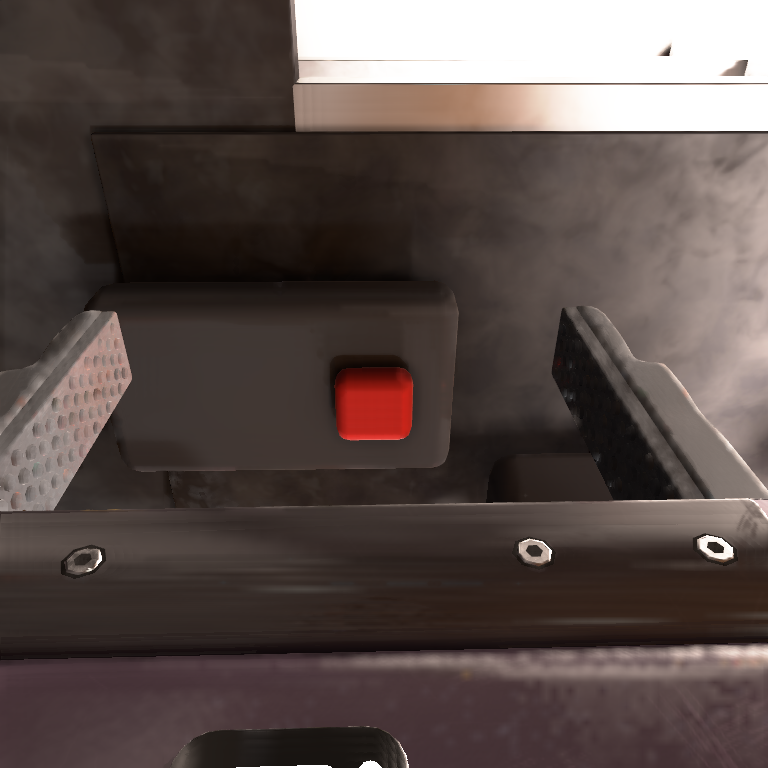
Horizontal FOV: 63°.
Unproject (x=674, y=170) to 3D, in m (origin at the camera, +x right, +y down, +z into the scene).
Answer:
(0.205, -0.151, 0.445)

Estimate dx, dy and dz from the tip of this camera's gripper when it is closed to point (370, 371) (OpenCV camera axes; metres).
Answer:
(0.001, 0.002, 0.273)

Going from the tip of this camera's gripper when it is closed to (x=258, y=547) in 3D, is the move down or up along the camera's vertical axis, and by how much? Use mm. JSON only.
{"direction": "down", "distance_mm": 29}

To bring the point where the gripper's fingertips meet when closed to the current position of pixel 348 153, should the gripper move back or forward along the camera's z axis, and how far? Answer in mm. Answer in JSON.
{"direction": "forward", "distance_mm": 271}

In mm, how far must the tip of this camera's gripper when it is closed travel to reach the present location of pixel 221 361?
296

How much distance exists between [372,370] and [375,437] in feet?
0.164

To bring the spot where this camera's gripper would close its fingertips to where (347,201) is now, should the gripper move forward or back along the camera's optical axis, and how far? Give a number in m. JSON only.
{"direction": "forward", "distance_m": 0.288}

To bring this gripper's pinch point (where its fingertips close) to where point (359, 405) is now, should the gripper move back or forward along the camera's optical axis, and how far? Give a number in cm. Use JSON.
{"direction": "forward", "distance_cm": 27.4}

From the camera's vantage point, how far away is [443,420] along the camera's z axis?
0.474 meters

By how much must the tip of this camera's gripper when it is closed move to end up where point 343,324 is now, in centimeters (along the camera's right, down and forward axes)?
(-1.7, -3.0, 26.5)

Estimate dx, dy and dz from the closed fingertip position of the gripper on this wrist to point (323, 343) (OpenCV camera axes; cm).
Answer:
(-3.1, -1.7, 27.2)

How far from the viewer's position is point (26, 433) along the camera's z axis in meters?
0.115

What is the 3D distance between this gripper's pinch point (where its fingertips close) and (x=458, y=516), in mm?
93

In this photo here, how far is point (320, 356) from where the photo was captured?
44.1 centimetres

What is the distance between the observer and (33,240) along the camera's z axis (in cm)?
46.9

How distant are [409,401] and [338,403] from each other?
5.0cm

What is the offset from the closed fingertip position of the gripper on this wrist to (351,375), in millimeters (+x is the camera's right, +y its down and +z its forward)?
(-12, 5, 270)

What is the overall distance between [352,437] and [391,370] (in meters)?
0.057

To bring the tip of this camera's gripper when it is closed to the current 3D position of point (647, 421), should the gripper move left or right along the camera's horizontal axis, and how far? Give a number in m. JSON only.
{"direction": "right", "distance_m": 0.059}

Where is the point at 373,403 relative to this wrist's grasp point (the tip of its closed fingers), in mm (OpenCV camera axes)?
(4, 24, 273)
